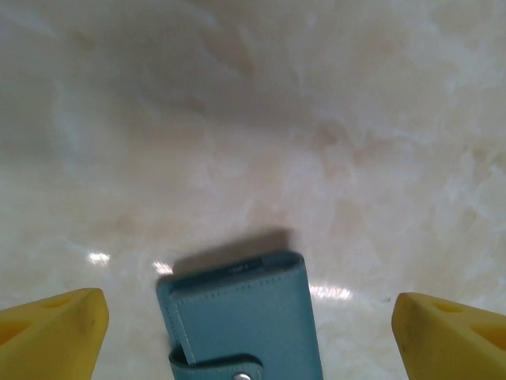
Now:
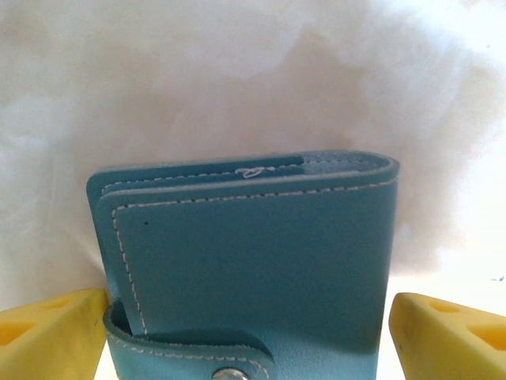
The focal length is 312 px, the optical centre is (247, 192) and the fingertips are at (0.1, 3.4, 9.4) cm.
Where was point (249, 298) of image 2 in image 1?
[245, 337]
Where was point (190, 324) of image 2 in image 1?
[219, 354]
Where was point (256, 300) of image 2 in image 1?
[248, 338]
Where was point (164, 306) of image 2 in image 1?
[204, 348]
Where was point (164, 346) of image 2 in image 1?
[205, 367]
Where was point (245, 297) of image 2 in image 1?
[243, 337]
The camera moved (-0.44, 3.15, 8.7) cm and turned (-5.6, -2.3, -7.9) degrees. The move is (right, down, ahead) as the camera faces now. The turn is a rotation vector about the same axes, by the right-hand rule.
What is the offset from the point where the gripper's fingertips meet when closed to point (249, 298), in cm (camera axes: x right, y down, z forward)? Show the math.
Same point in image 1: (245, 337)
Lens distortion: small
With the camera's turn undone = (245, 337) rotated by (5.6, 2.3, 7.9) degrees = (240, 301)
Disparity in x = 240 − 249 = -9 px, too small to triangulate
Depth by eye ≈ 7.7 cm
Right of the camera = (x − centre x) × depth ÷ focal length = (249 − 247) × 7.7 ÷ 312 = 0.0 cm
Down from the camera = (y − centre y) × depth ÷ focal length = (298 − 192) × 7.7 ÷ 312 = 2.6 cm
From the fingertips = (right, down, depth) − fingertips = (0.0, 2.6, 7.7) − (0.1, 3.4, 9.4) = (-0.1, -0.8, -1.7) cm
Is that point where the fingertips would close? maybe
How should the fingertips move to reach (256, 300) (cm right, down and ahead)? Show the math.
Same point in image 1: (248, 338)
Lens distortion: small
With the camera's turn undone = (248, 338) rotated by (5.6, 2.3, 7.9) degrees = (243, 302)
Disparity in x = 243 − 256 = -13 px
Pixels from centre = 243 − 247 = -4 px
Depth = (focal length × move right − pixels from centre × move ahead) ÷ disparity = (312 × (-0.44) − (-4) × 8.7) ÷ (-13) = (-137.28 − (-34.8)) ÷ (-13) = -102.48 ÷ (-13) = 7.9 cm
Right of the camera = (x − centre x) × depth ÷ focal length = (256 − 247) × 7.9 ÷ 312 = 0.2 cm
Down from the camera = (y − centre y) × depth ÷ focal length = (300 − 192) × 7.9 ÷ 312 = 2.7 cm
From the fingertips = (right, down, depth) − fingertips = (0.2, 2.7, 7.9) − (0.1, 3.4, 9.4) = (0.1, -0.7, -1.5) cm
Is that point where the fingertips would close? maybe
